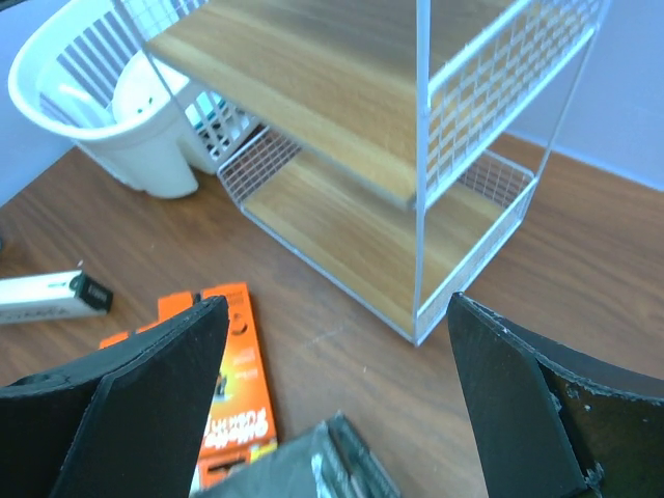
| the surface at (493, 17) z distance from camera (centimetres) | 28.2 |
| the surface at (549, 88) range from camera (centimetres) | 46.7 |
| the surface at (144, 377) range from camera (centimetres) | 8.7 |
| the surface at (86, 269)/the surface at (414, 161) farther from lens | surface at (86, 269) |
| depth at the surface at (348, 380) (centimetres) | 42.5 |
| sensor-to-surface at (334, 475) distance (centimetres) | 28.8 |
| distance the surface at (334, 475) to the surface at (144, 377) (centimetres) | 24.2 |
